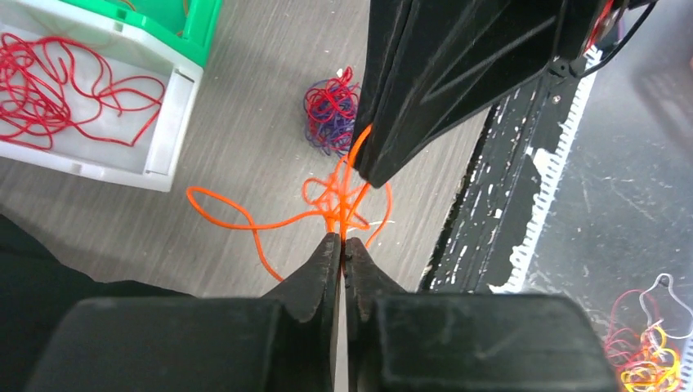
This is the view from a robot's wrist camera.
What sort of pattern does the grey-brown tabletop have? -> A streaky wood grain
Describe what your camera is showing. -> Black gripper fingers hold an orange string that also runs up to another black gripper, with bins and tangled colourful strings on the surface around them.
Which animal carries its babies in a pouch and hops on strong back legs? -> A kangaroo carries its babies in a pouch and hops on strong back legs.
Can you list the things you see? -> Colourful strings, a white bin, a green bin, black grippers
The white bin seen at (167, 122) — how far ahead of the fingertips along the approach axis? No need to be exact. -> ~17 centimeters
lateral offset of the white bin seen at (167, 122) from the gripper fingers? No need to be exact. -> 16 centimeters to the left
